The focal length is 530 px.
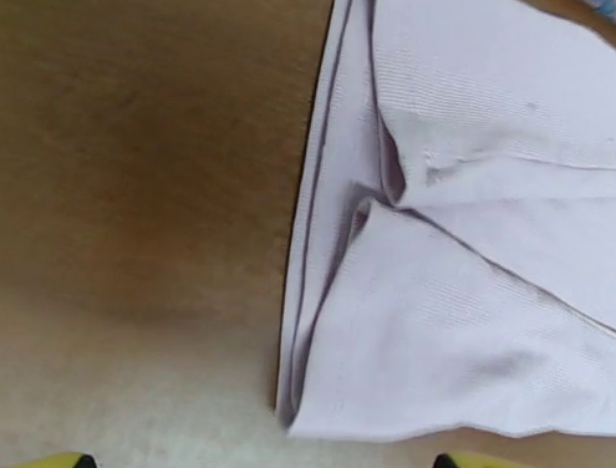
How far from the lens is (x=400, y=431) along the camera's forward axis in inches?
8.50

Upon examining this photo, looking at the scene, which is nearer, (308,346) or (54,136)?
(54,136)

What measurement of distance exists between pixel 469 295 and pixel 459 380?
3.9 cm

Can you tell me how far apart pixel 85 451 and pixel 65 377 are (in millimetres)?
31

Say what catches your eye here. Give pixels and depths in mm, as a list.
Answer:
- shirt (520, 260): 234 mm

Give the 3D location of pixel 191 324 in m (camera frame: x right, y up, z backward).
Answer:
(-0.043, -0.033, -0.188)

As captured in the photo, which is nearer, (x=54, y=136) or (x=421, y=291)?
(x=54, y=136)

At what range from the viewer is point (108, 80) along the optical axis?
177mm

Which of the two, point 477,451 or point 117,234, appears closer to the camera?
point 117,234

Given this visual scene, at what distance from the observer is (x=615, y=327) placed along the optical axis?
0.26 metres

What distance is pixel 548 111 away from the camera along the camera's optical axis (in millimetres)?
241

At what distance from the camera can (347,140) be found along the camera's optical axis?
206 mm

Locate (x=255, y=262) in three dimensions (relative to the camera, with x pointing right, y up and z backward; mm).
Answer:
(-20, -10, -195)

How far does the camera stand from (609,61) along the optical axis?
0.26 meters

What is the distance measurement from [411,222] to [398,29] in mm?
84

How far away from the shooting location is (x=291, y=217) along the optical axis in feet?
0.66

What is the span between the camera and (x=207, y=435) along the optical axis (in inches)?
7.48

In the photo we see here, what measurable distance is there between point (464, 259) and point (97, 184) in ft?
0.51
